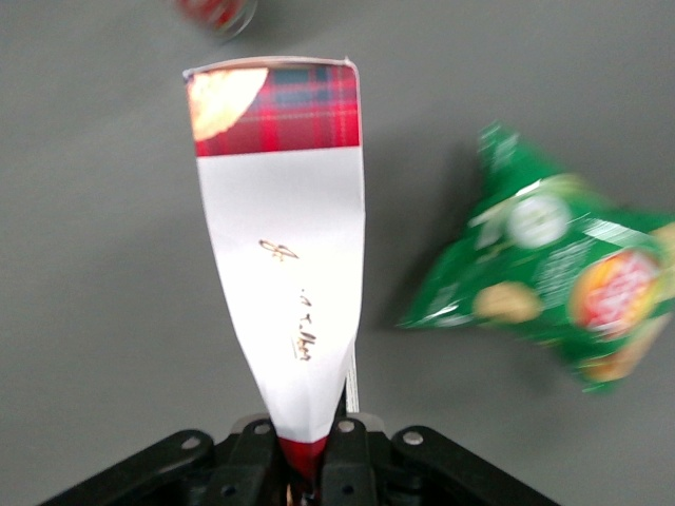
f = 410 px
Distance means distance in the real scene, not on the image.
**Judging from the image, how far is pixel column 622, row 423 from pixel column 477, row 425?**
13.9 cm

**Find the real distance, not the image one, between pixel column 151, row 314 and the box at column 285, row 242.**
27.1 cm

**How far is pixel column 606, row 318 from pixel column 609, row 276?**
3.0 cm

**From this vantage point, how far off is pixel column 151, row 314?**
33.3 cm

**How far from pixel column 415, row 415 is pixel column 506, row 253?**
18.0 cm

